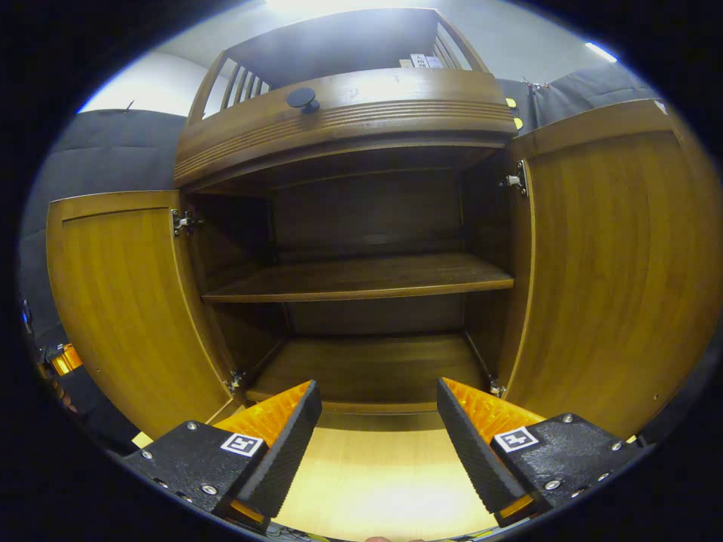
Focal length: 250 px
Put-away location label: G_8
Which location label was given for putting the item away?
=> The location label given is G_8.
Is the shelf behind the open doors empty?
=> Yes, it looks empty.
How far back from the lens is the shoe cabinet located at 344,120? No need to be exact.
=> 26 cm
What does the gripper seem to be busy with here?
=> Possibly opening or closing the cabinet doors
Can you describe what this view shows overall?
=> A brown wooden cabinet stands with both of its doors swung open, showing an empty interior split by a shelf. Above the doors is a panel with a dark round knob, and a few small items sit in the open space at the top. Two black and orange gripper fingers reach in from the bottom of the view, over a pale wooden surface.
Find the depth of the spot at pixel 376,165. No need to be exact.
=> 46 cm
